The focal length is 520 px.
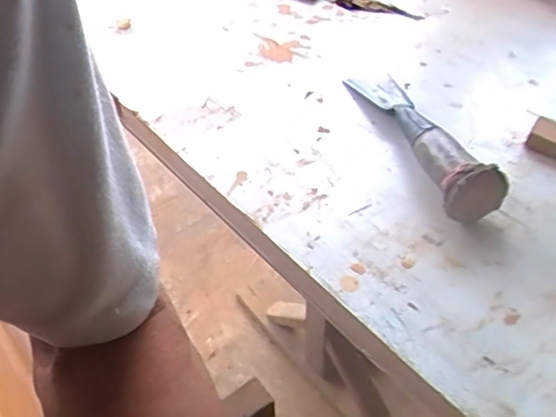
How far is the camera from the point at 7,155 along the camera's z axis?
178mm

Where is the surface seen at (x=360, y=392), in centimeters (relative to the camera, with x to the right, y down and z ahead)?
(18.6, 41.5, 117.7)

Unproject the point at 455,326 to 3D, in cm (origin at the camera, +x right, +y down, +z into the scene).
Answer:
(13.0, 8.6, 38.1)

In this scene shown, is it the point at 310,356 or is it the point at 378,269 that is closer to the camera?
the point at 378,269

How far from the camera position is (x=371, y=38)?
2.245 feet

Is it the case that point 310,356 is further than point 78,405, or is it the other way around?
point 310,356

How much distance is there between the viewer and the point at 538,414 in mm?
336

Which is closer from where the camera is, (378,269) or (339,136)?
(378,269)

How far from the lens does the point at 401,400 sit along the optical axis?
115.8 cm

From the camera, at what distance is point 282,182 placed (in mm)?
487

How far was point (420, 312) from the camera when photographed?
15.32 inches

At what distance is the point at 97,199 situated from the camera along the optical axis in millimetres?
209

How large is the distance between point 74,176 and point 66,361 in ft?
0.375

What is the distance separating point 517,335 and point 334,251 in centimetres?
14.8

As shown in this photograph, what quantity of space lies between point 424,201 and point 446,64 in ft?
0.795

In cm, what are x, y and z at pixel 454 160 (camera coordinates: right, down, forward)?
(14.6, -4.0, 43.2)

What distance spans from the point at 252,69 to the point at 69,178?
17.43 inches

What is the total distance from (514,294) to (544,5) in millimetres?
544

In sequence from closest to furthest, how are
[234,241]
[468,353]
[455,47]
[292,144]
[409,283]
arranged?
[468,353] < [409,283] < [292,144] < [455,47] < [234,241]

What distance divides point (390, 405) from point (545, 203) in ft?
2.708

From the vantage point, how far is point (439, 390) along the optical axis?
0.349m

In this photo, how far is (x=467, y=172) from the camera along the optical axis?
1.365ft

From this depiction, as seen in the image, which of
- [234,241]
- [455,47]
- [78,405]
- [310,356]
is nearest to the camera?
[78,405]
